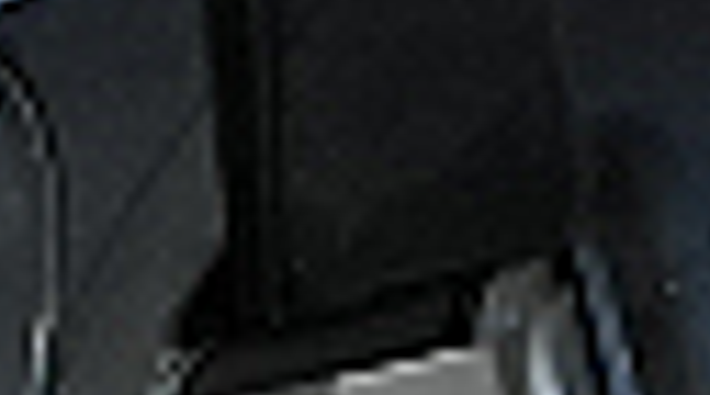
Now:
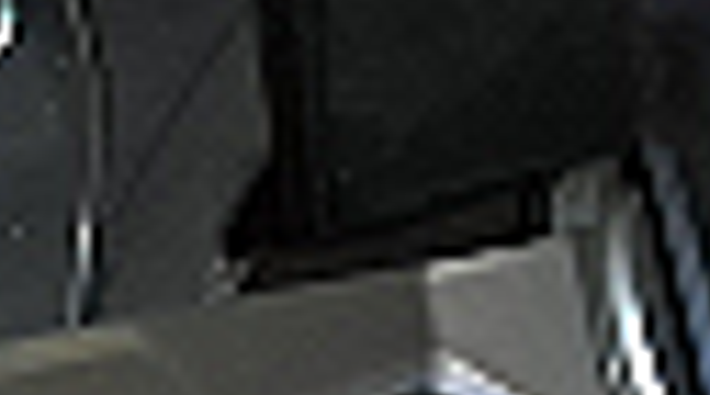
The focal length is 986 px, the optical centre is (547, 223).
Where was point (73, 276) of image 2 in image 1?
[28, 368]
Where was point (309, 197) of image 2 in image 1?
[262, 287]
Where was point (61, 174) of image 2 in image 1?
[20, 264]
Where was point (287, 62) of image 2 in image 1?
[244, 154]
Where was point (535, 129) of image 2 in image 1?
[480, 224]
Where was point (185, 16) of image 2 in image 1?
[147, 110]
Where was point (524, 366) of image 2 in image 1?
out of view
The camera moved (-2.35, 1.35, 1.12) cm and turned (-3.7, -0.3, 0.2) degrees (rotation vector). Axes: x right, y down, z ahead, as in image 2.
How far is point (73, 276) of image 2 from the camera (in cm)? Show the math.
In image 1: (28, 368)
Lens distortion: small
Corrected for the turn = (28, 368) rotated by (3.7, 0.3, -0.2) degrees = (39, 305)
Shift in x = 39 - 73 = -34 px
Pixels from centre = 39 - 547 = -508 px
Depth = (focal length × move right - pixels from centre × move ahead) / shift = (986 × (-2.35) - (-508) × 1.12) / (-34) = (-2317.1 - (-568.96)) / (-34) = -1748.14 / (-34) = 51.4 cm
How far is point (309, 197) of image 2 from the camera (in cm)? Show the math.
In image 1: (262, 287)
Lens distortion: small
Corrected for the turn = (262, 287) rotated by (3.7, 0.3, -0.2) degrees = (268, 224)
Shift in x = 268 - 309 = -41 px
Pixels from centre = 268 - 547 = -279 px
Depth = (focal length × move right - pixels from centre × move ahead) / shift = (986 × (-2.35) - (-279) × 1.12) / (-41) = (-2317.1 - (-312.48)) / (-41) = -2004.62 / (-41) = 48.9 cm
